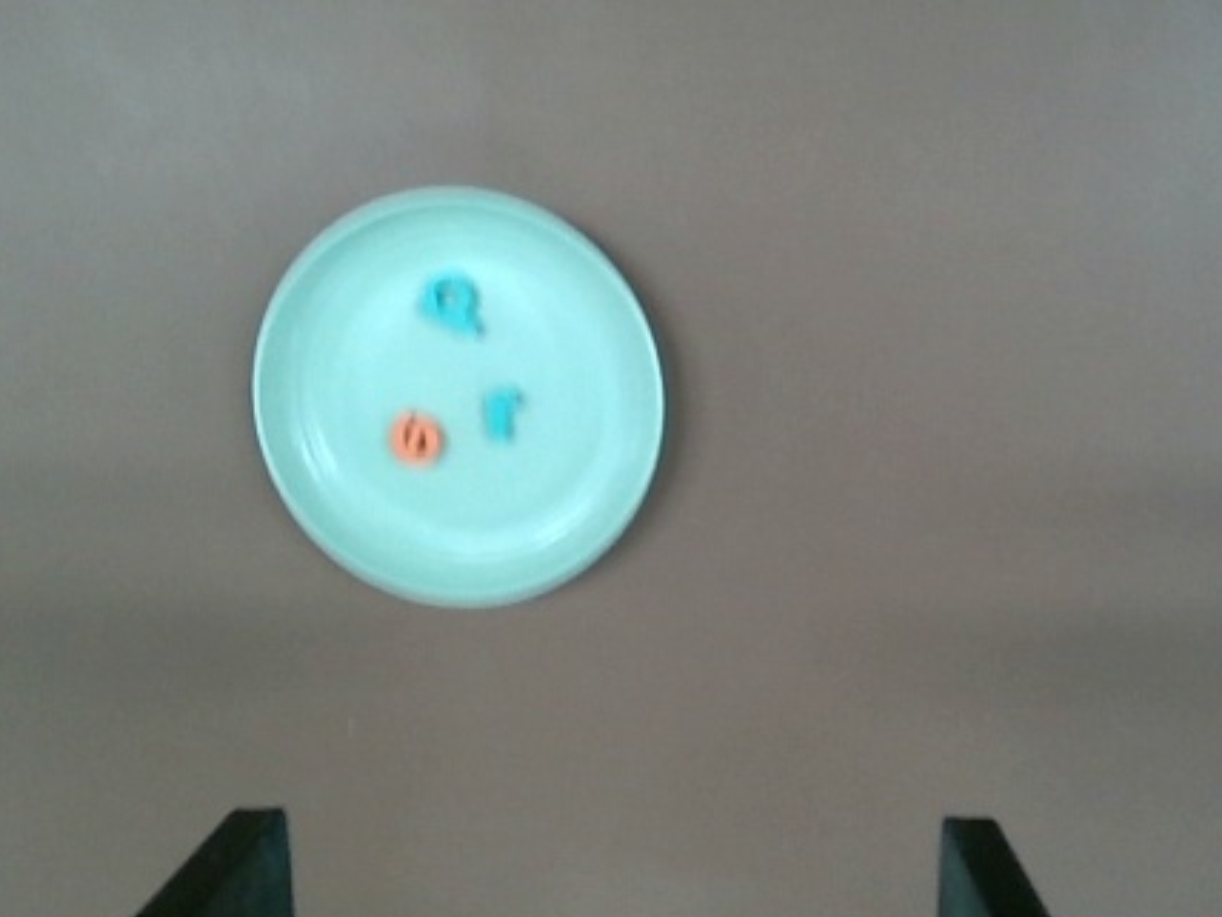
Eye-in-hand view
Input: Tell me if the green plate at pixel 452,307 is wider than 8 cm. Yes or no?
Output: yes
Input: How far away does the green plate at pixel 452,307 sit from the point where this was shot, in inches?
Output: 21.3 in
